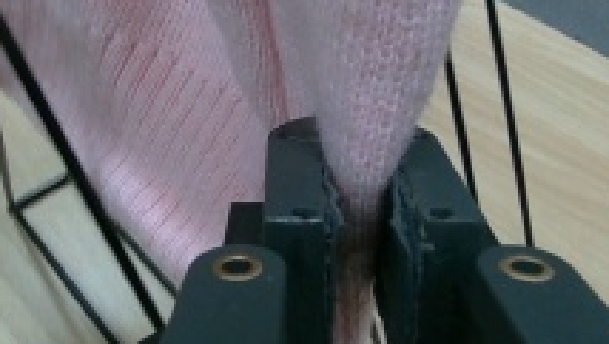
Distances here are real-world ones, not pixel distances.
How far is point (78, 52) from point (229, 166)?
5.1cm

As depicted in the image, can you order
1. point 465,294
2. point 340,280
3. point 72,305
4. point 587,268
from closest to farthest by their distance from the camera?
1. point 465,294
2. point 340,280
3. point 72,305
4. point 587,268

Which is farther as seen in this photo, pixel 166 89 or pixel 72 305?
pixel 72 305

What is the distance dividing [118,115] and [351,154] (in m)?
0.10

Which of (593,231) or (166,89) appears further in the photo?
(593,231)

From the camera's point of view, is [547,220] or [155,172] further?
[547,220]

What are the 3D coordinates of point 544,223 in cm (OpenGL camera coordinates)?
(11.8, -2.5, -30.8)

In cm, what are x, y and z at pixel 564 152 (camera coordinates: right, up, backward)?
(14.2, 1.1, -33.9)

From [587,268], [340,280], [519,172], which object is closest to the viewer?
[340,280]

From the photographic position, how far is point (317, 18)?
0.270ft

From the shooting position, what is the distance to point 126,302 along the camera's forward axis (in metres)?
0.27

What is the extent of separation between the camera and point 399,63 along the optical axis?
0.263ft

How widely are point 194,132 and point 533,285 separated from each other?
108 mm

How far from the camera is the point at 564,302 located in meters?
0.07

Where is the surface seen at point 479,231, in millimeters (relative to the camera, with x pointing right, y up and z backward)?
(22, -7, -78)

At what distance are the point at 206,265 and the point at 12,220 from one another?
25.7 centimetres

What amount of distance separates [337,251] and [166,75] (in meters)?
0.09

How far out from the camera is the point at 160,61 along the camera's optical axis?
156 millimetres

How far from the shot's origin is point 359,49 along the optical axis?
0.08 m

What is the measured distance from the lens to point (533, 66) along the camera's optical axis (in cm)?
38.3

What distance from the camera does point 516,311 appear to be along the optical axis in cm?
6.4

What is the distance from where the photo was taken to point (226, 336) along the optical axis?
6.1 cm

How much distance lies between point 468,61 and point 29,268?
27.3 cm
